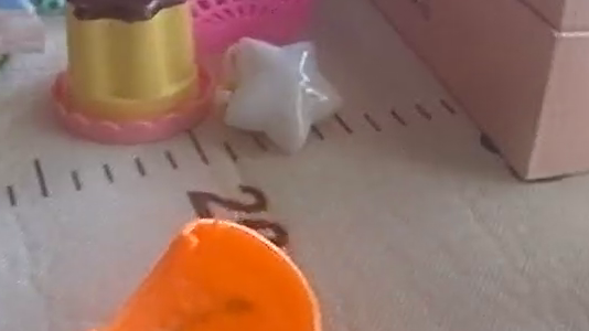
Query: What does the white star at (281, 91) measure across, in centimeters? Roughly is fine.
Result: I'd put it at 4 centimeters.
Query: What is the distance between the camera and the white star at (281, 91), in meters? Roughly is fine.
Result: Roughly 0.25 meters.
